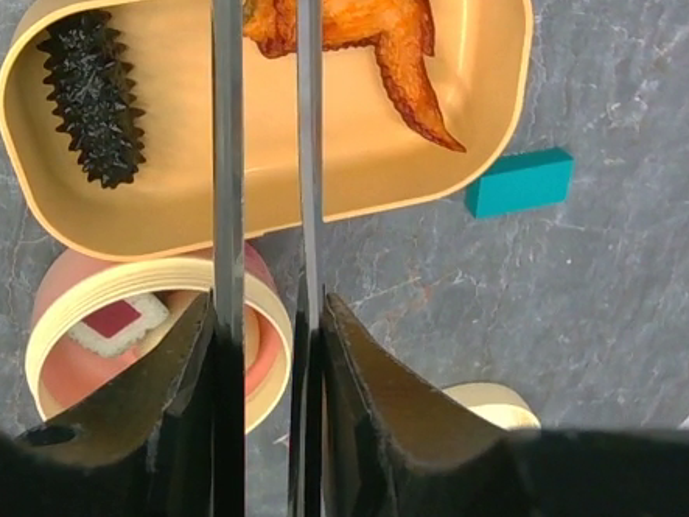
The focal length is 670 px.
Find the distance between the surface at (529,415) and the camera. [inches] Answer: 18.2in.
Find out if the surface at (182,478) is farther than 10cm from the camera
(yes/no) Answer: No.
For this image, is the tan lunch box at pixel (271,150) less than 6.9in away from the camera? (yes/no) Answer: No.
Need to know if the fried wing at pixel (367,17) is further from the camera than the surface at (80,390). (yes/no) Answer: No.
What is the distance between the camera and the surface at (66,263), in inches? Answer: 10.7in.
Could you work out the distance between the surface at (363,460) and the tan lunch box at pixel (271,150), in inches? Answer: 8.9in.
